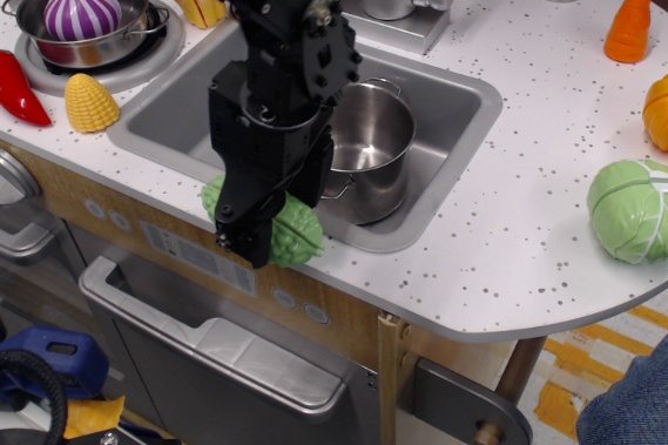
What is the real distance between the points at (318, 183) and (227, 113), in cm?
9.1
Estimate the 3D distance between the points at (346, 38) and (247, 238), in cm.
12.0
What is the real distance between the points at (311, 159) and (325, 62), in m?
0.106
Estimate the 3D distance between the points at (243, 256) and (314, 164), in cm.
6.7
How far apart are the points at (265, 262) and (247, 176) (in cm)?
6.1
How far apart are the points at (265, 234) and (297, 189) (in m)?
0.070
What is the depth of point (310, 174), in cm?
43.0
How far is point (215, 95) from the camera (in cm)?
35.4
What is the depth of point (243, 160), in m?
0.380
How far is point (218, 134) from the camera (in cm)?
37.5
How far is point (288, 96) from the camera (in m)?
0.330
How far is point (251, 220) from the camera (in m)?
0.373
